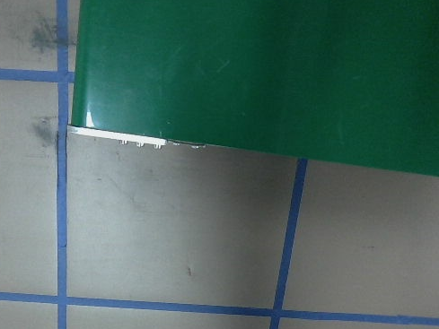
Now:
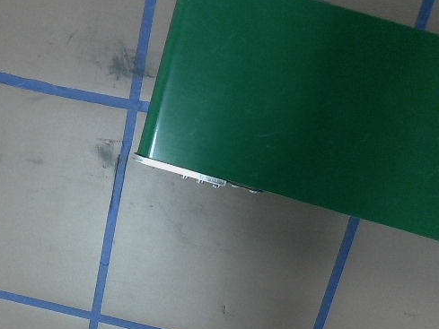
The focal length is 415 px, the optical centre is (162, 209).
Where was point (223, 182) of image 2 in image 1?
[163, 141]
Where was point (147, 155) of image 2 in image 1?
[82, 124]
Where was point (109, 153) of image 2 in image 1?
[46, 131]
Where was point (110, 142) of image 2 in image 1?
[46, 120]
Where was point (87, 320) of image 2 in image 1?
[55, 305]
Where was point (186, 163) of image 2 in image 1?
[122, 127]
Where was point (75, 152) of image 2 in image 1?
[12, 135]
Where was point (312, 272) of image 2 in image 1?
[270, 220]
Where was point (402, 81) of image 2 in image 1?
[324, 11]
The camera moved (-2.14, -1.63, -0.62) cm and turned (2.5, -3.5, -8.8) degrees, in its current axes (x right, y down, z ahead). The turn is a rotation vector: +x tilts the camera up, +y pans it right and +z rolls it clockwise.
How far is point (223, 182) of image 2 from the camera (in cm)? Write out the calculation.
Match in image 1: (163, 141)
Lens distortion: small
Corrected for the turn = (163, 141) rotated by (-2.5, 3.5, 8.8) degrees = (197, 162)
Parallax in x = 197 − 223 = -26 px
Pixels from centre = 197 − 162 = 35 px
Depth = (focal length × move right − pixels from centre × move ahead) / parallax = (415 × (-2.14) − 35 × (-0.62)) / (-26) = (-888.1 − (-21.7)) / (-26) = -866.4 / (-26) = 33.3 cm
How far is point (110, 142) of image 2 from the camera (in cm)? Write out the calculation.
Match in image 1: (46, 120)
Lens distortion: small
Corrected for the turn = (46, 120) rotated by (-2.5, 3.5, 8.8) degrees = (87, 125)
Parallax in x = 87 − 110 = -23 px
Pixels from centre = 87 − 162 = -75 px
Depth = (focal length × move right − pixels from centre × move ahead) / parallax = (415 × (-2.14) − (-75) × (-0.62)) / (-23) = (-888.1 − 46.5) / (-23) = -934.6 / (-23) = 40.6 cm
